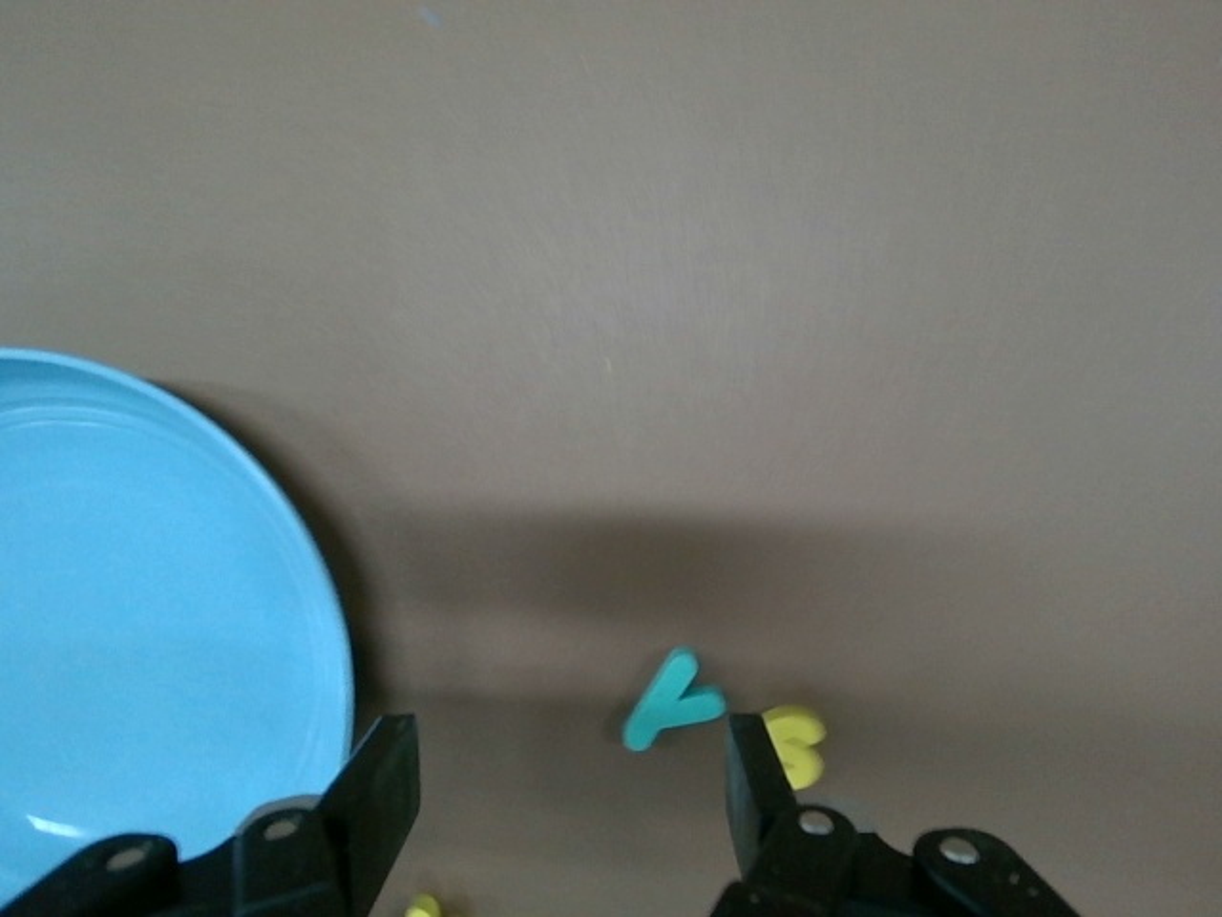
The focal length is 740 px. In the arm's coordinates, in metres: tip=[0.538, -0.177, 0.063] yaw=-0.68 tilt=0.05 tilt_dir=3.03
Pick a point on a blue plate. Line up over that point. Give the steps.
Blue plate: pixel (176, 658)
Going straight down, the gripper lands at: (593, 635)
Offset right in the picture ≈ -0.134 m
Offset up in the picture ≈ -0.005 m
Picture right, in the arm's axes = (cos(yaw), sin(yaw)) = (cos(-0.68), sin(-0.68)) = (0.778, -0.629)
Picture up, in the arm's axes = (-sin(yaw), cos(yaw)) = (0.629, 0.778)
Move = offset right × picture right + offset up × picture up = -0.134 × (0.778, -0.629) + (-0.005) × (0.629, 0.778) = (-0.107, 0.080) m
Target = tip + move = (0.538, -0.177) + (-0.107, 0.080) = (0.431, -0.097) m
Length of the move = √((-0.107)² + 0.080²) = 0.134 m
Lined up already (within 0.02 m)? 0.134 ≥ 0.02, so no
